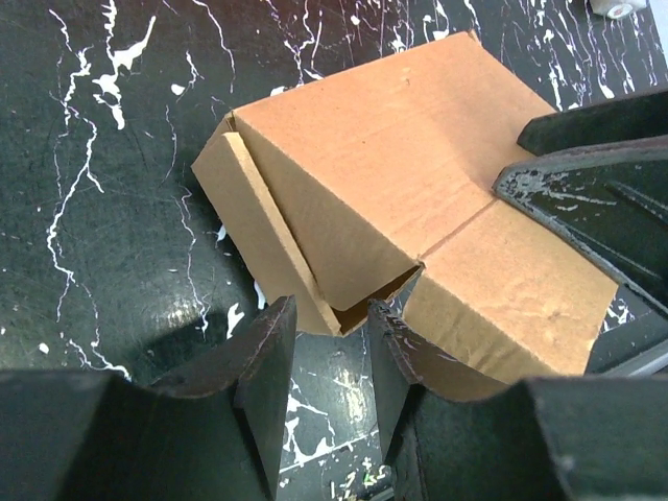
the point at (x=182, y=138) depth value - 200 mm
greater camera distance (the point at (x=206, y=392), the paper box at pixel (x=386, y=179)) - The paper box at pixel (x=386, y=179)
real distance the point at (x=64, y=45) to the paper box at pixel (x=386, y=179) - 159 mm
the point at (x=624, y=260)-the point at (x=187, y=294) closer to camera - The point at (x=624, y=260)
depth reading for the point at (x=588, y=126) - 176 mm
